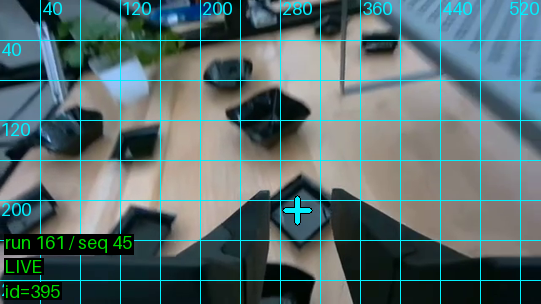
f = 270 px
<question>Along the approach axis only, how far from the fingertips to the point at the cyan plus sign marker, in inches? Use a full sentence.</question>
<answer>Along where the gripper points, the separation between its tips and the point at the cyan plus sign marker is 5.7 in.</answer>
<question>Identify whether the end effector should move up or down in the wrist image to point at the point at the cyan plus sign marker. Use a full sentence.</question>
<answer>In image space, the end effector points at the point at the cyan plus sign marker after moving down.</answer>
